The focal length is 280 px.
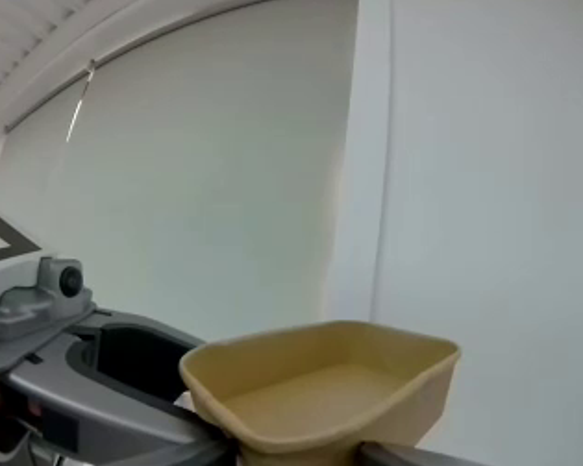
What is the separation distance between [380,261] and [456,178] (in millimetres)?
256

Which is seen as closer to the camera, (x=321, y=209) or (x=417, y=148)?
(x=417, y=148)

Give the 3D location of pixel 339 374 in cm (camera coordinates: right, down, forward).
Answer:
(2.9, 8.4, 15.1)

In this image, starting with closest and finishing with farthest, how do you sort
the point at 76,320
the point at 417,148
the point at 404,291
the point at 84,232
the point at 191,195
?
the point at 76,320 < the point at 404,291 < the point at 417,148 < the point at 191,195 < the point at 84,232

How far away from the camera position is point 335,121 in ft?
2.799

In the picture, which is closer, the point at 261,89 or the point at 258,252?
the point at 258,252

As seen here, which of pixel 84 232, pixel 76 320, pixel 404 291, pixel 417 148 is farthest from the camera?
pixel 84 232

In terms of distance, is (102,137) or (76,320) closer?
(76,320)

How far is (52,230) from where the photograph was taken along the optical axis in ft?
4.169

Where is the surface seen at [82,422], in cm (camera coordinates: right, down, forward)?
(-8.9, 7.2, 8.2)

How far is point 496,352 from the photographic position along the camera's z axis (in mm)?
447

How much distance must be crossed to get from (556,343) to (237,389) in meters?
0.650

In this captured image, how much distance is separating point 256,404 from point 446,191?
60.8cm

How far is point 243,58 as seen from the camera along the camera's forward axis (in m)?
1.096

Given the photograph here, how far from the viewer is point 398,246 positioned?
57.7 centimetres

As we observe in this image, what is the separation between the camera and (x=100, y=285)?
40.35 inches

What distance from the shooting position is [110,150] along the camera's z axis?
124.3 cm

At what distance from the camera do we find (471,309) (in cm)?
49.1

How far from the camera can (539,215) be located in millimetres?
499

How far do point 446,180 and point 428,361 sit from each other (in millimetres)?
555

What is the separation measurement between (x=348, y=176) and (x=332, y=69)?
0.513 metres

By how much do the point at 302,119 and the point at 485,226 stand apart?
0.617 metres

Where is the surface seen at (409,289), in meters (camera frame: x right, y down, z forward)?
(0.246, 0.109, 0.543)
